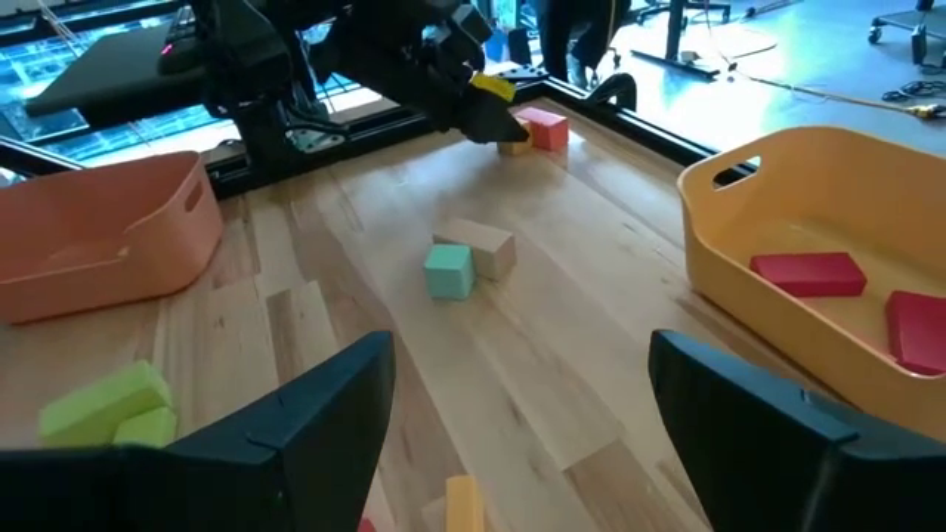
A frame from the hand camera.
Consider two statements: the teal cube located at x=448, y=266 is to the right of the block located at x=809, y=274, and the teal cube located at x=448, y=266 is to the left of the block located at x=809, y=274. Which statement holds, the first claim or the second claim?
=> the second claim
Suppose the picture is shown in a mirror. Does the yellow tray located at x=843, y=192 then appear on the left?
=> yes
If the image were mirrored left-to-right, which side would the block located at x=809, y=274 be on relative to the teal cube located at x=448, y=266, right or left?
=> left
